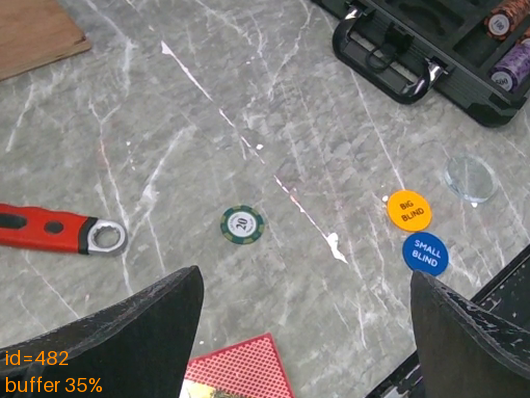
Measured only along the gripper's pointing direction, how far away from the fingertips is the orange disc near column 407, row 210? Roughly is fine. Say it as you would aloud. two hundred thirty-two millimetres
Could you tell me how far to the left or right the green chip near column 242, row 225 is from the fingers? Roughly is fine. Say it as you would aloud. seventy-one millimetres left
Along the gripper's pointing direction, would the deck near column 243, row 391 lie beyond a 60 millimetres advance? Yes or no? no
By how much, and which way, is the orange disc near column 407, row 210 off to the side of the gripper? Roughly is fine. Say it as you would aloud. ninety-three millimetres right
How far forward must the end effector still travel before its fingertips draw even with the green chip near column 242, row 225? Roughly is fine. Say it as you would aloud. one hundred eighty-six millimetres
